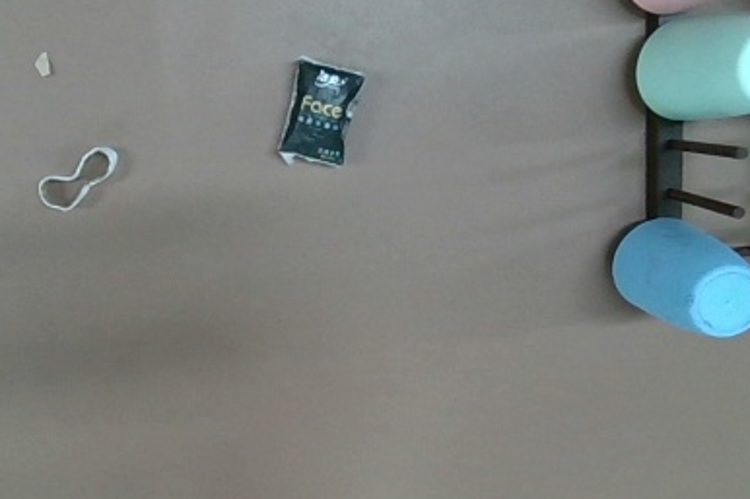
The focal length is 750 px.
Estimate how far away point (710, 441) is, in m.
0.671
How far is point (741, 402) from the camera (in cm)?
66.3
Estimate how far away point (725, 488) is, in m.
0.682
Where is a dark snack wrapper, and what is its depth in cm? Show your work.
Position in the image: (319, 111)
Endpoints: (309, 161), (331, 69)
Span in pixels = sqrt((331 - 309)^2 + (161 - 69)^2) = 95 px
True span: about 7.4 cm
Distance from the camera = focal length * true span / span in pixels = 750 * 7.4 / 95 = 58.4 cm
